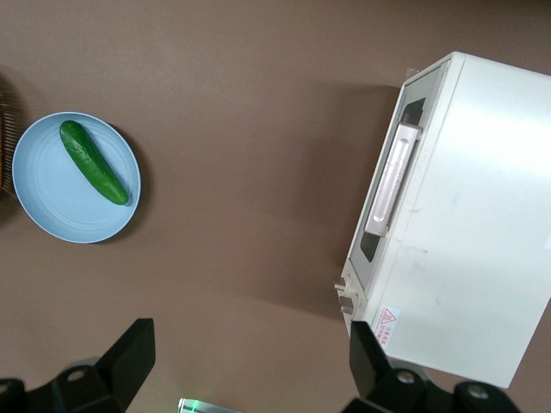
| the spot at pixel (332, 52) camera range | 541 millimeters |
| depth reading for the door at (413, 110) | 435 millimeters |
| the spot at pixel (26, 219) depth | 604 millimeters |
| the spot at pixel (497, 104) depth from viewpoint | 355 millimeters |
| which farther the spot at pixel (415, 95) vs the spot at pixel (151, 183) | The spot at pixel (151, 183) |
